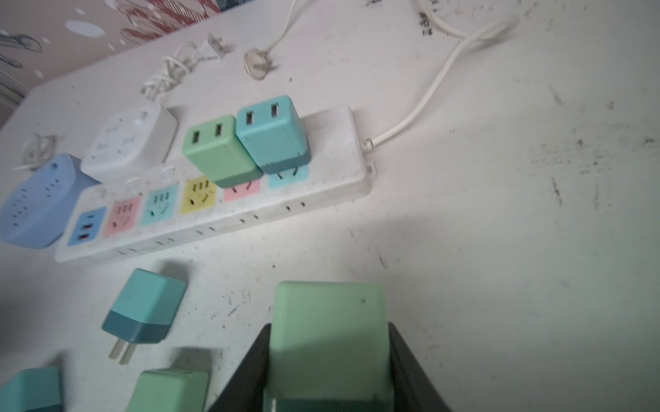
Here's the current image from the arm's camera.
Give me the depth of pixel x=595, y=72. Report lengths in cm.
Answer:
About 18.9 centimetres.
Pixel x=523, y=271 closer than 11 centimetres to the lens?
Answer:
No.
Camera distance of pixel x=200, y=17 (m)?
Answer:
About 0.468 metres.
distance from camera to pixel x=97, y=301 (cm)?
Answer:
About 22.2 centimetres.
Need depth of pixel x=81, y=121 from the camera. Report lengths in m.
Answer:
About 0.397 metres.
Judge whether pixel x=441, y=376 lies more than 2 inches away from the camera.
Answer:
Yes.
